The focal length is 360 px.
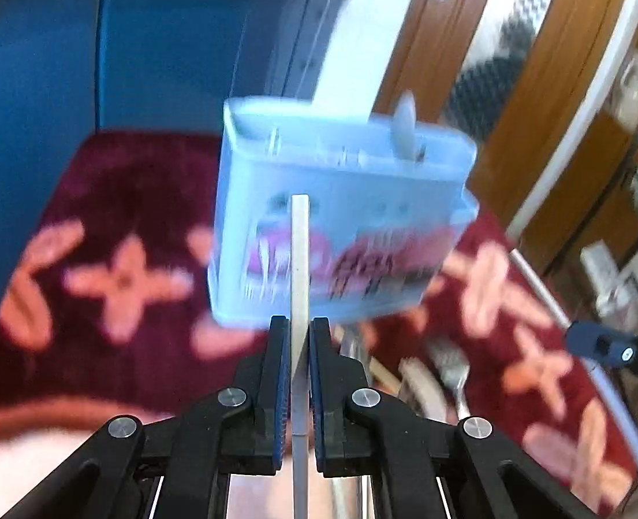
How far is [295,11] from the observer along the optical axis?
3.186 feet

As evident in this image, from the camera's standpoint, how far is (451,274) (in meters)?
0.356

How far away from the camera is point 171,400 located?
7.51 inches

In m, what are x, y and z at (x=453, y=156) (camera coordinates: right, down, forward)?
(0.111, -0.082, 0.270)

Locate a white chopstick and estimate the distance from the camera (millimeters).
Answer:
(300, 278), 133 millimeters

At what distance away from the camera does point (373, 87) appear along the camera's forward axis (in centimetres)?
149.9

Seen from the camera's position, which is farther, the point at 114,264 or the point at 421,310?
the point at 421,310

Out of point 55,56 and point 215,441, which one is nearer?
point 215,441

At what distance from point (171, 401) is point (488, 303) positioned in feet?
0.993

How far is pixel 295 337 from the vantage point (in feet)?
0.412

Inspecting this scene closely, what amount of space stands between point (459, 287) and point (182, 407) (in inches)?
10.95

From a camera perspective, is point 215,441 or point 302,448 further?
point 302,448

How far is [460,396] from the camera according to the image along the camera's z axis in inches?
9.49

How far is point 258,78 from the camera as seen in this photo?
40.03 inches

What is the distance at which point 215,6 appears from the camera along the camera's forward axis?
62.9 centimetres

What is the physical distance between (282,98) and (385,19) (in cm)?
60.4

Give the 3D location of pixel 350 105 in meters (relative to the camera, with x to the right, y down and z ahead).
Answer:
(0.157, -0.730, 1.586)

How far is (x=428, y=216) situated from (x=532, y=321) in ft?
0.703
